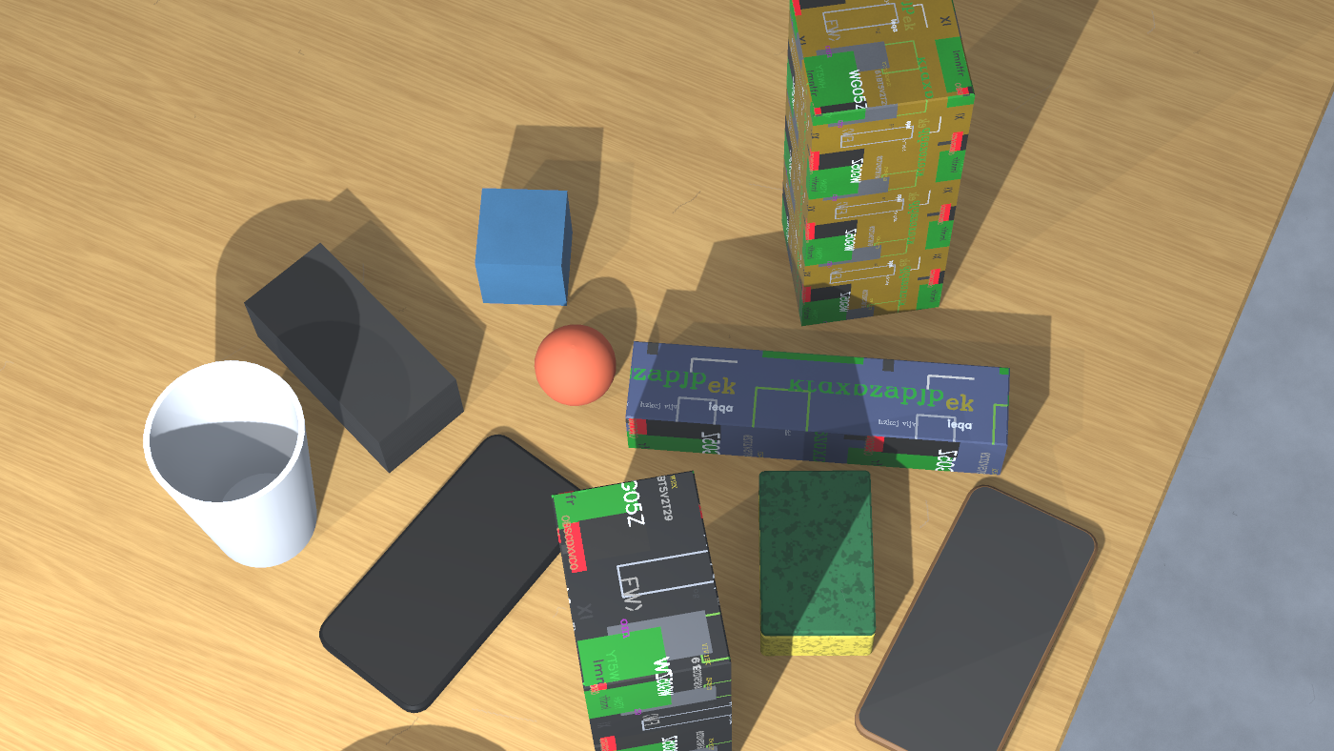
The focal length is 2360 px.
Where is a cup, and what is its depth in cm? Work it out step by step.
Location: (235, 456)
Edge pixels: (187, 513), (300, 405)
Size in pixels = sqrt((300 - 187)**2 + (513 - 405)**2) = 156 px
Physical size ~ 7.5 cm
Distance = focal length * physical size / size in pixels = 2360 * 7.5 / 156 = 113.5 cm
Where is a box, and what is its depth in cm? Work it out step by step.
Location: (818, 408)
Edge pixels: (628, 394), (1007, 421)
Size in pixels = sqrt((1007 - 628)**2 + (421 - 394)**2) = 380 px
Physical size ~ 19.3 cm
Distance = focal length * physical size / size in pixels = 2360 * 19.3 / 380 = 119.9 cm
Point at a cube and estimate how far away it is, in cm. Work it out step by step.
Location: (524, 247)
Edge pixels: (521, 303), (525, 190)
Size in pixels = sqrt((525 - 521)**2 + (303 - 190)**2) = 113 px
Physical size ~ 6.1 cm
Distance = focal length * physical size / size in pixels = 2360 * 6.1 / 113 = 127.4 cm
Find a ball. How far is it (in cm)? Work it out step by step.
Location: (575, 365)
Edge pixels: (535, 365), (616, 365)
Size in pixels = 616 - 535 = 81 px
Physical size ~ 4.2 cm
Distance = focal length * physical size / size in pixels = 2360 * 4.2 / 81 = 122.4 cm
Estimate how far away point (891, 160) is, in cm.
111.9
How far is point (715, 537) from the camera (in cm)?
121.5
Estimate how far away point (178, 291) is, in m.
1.285
